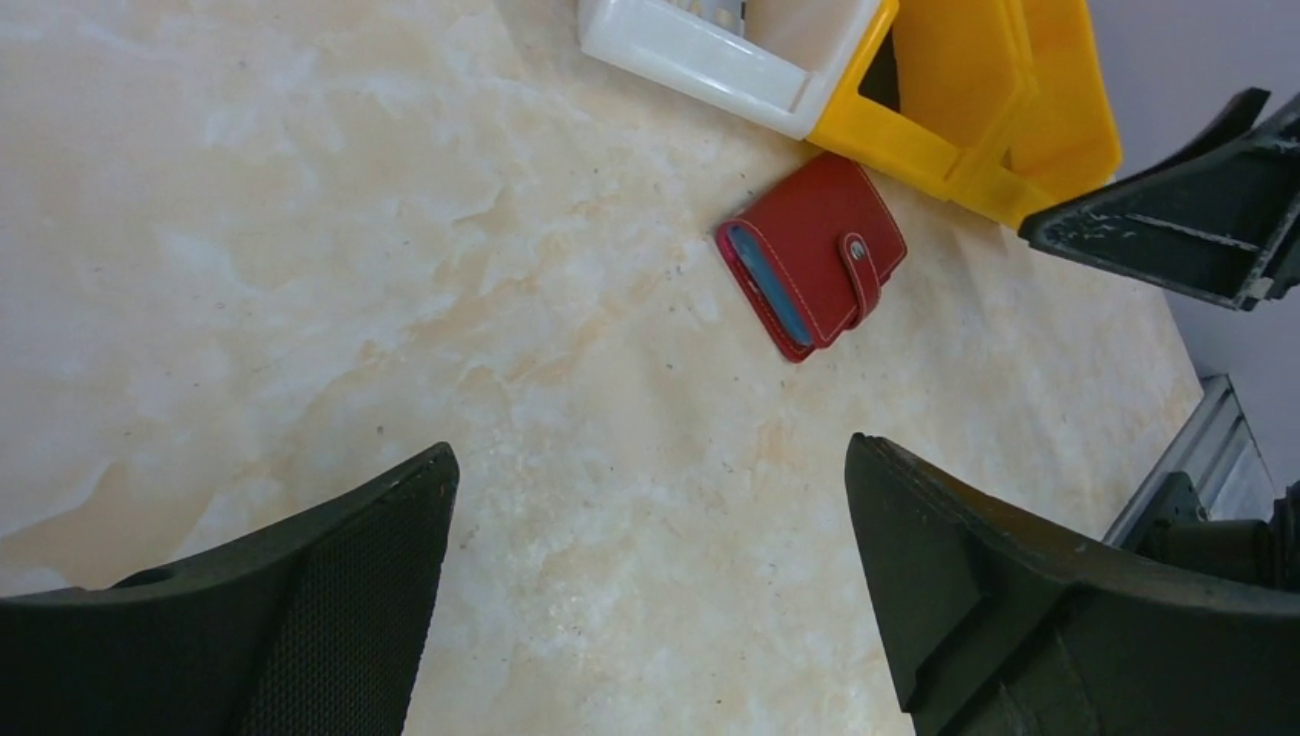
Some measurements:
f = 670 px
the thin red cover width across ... 7.6 centimeters
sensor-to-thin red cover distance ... 32.4 centimeters
